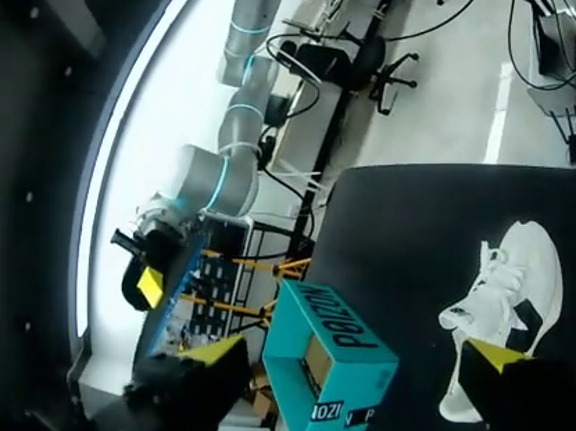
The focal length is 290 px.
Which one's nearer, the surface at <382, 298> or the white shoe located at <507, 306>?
the white shoe located at <507, 306>
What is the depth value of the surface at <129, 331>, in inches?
122.6 in
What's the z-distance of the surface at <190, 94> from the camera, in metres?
2.954 m
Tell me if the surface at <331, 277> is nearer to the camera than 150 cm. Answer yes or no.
yes
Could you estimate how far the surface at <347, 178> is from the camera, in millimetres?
1005 mm
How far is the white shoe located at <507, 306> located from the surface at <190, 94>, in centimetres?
335.8 cm
